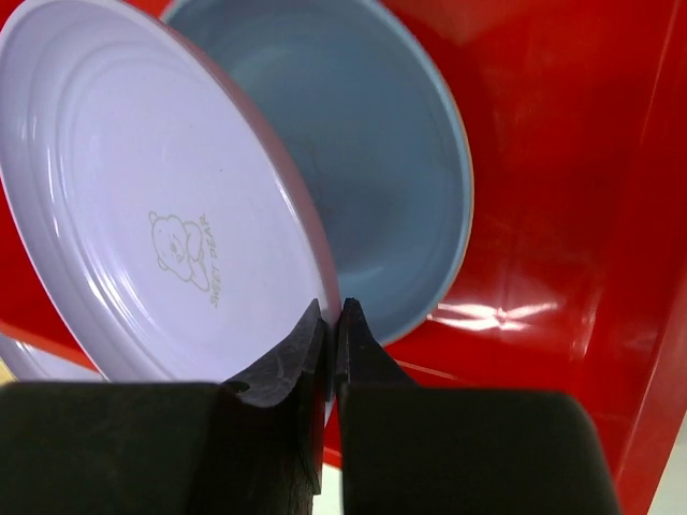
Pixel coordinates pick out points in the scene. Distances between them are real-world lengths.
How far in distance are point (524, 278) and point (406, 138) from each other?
94mm

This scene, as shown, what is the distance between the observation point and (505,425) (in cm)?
3.2

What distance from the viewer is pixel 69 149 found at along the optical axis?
193 mm

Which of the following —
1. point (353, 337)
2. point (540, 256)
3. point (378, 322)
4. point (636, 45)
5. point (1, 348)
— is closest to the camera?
point (353, 337)

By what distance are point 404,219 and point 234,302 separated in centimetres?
9.5

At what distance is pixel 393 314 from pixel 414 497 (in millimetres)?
200

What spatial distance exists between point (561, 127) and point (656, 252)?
0.220 feet

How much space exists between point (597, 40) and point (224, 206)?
0.17 meters

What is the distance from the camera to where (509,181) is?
20.5cm

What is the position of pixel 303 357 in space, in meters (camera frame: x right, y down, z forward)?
(-0.011, 0.022, 0.090)

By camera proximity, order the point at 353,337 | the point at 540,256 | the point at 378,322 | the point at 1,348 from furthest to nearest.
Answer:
the point at 1,348
the point at 378,322
the point at 540,256
the point at 353,337

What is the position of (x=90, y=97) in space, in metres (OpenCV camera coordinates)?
(-0.106, -0.064, 0.168)

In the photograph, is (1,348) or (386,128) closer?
(386,128)

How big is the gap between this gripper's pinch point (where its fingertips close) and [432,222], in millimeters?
82

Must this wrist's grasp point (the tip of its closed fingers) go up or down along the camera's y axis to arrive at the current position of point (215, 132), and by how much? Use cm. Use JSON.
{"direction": "up", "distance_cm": 6.0}

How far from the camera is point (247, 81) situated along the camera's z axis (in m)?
0.23

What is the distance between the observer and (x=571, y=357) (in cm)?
22.0

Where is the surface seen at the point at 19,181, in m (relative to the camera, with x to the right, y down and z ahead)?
(-0.164, -0.036, 0.205)

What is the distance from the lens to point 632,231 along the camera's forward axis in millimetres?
185

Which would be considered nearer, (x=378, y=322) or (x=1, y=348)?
(x=378, y=322)

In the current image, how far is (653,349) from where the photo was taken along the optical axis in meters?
0.16

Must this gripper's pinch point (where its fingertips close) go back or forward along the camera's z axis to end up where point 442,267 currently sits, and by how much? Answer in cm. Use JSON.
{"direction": "forward", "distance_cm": 5.3}

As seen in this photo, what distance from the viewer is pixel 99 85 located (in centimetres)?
16.2

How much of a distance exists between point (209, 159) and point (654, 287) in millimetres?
180

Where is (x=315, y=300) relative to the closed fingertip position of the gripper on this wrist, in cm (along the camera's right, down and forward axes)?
(-0.6, -0.5, -1.8)

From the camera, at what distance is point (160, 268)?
0.659ft

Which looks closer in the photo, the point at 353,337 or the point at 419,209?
the point at 353,337
